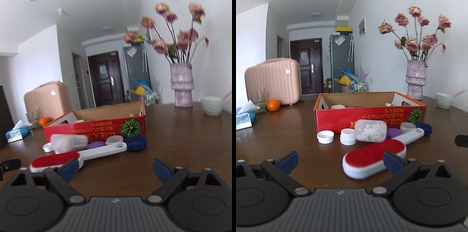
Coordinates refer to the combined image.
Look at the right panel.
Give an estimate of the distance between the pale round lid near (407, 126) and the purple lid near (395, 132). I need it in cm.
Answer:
4.9 centimeters
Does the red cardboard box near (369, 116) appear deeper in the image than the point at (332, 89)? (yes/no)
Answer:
no
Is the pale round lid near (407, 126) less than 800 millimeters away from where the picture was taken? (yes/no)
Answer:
yes
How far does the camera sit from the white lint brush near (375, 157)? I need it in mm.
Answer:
212 millimeters
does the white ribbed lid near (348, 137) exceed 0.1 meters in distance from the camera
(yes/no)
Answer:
yes
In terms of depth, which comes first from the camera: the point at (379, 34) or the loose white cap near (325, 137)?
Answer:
the loose white cap near (325, 137)
